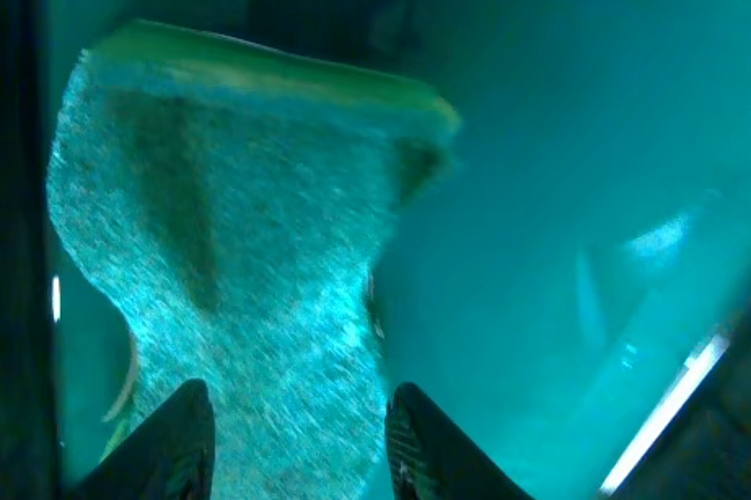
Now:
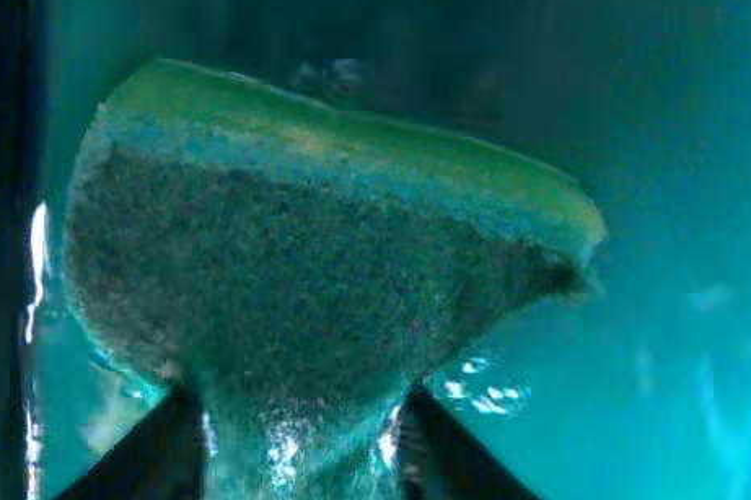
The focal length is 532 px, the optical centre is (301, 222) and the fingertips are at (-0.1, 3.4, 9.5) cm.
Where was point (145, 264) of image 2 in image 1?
[114, 178]
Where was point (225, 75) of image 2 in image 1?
[186, 30]
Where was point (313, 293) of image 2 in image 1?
[242, 190]
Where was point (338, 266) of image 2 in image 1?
[256, 167]
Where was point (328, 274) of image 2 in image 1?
[250, 174]
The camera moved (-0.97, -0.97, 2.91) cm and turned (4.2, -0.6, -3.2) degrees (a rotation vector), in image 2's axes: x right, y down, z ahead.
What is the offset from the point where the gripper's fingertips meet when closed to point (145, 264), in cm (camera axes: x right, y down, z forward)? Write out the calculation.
In image 1: (114, 178)
Lens distortion: small
Corrected for the turn = (114, 178) rotated by (-4.2, 0.6, 3.2) degrees = (123, 207)
Parallax in y = 207 − 264 = -57 px
Pixels from centre = 207 − 222 = -15 px
Depth = (focal length × move down − pixels from centre × move ahead) ÷ parallax = (532 × (-0.97) − (-15) × 2.91) ÷ (-57) = (-516.04 − (-43.65)) ÷ (-57) = -472.39 ÷ (-57) = 8.3 cm
Right of the camera = (x − centre x) × depth ÷ focal length = (145 − 301) × 8.3 ÷ 532 = -2.4 cm
Down from the camera = (y − centre y) × depth ÷ focal length = (264 − 222) × 8.3 ÷ 532 = 0.7 cm
From the fingertips = (right, down, depth) − fingertips = (-2.4, 0.7, 8.3) − (-0.1, 3.4, 9.5) = (-2.3, -2.7, -1.2) cm
Between the fingers? no
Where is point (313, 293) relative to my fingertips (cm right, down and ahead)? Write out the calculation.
In image 1: (242, 190)
Lens distortion: small
Corrected for the turn = (242, 190) rotated by (-4.2, 0.6, 3.2) degrees = (249, 226)
Parallax in y = 226 − 293 = -67 px
Pixels from centre = 226 − 222 = 4 px
Depth = (focal length × move down − pixels from centre × move ahead) ÷ parallax = (532 × (-0.97) − 4 × 2.91) ÷ (-67) = (-516.04 − 11.64) ÷ (-67) = -527.68 ÷ (-67) = 7.9 cm
Right of the camera = (x − centre x) × depth ÷ focal length = (313 − 301) × 7.9 ÷ 532 = 0.2 cm
Down from the camera = (y − centre y) × depth ÷ focal length = (293 − 222) × 7.9 ÷ 532 = 1.1 cm
From the fingertips = (right, down, depth) − fingertips = (0.2, 1.1, 7.9) − (-0.1, 3.4, 9.5) = (0.3, -2.3, -1.6) cm
Between the fingers? no
